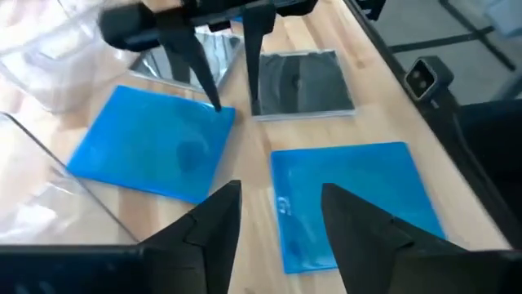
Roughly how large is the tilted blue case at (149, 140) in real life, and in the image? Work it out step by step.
Actual span ~ 17.8 cm
Endpoints: (90, 127), (221, 157)
Span in pixels = sqrt((221 - 90)**2 + (157 - 127)**2) = 134 px
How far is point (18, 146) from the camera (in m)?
0.333
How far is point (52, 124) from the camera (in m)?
0.351
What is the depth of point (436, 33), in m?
1.759
